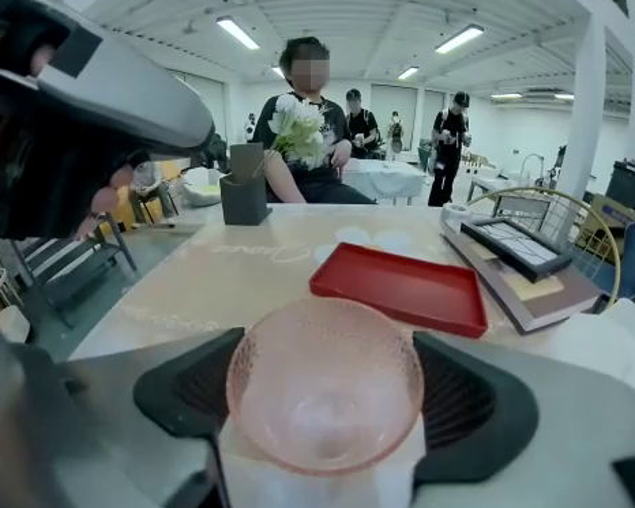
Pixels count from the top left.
the spot at pixel (243, 53) to the spot at pixel (483, 285) depth separation (cm): 257.4
estimated depth of the tray @ (402, 282) (cm): 24.4
camera-to-spot at pixel (476, 230) distance (cm): 26.7
camera range to the spot at pixel (205, 234) (cm): 37.9
the spot at pixel (478, 229) depth estimate (cm): 27.2
distance from camera to the spot at pixel (367, 44) (cm): 248.0
the spot at pixel (398, 49) z-depth (cm): 253.1
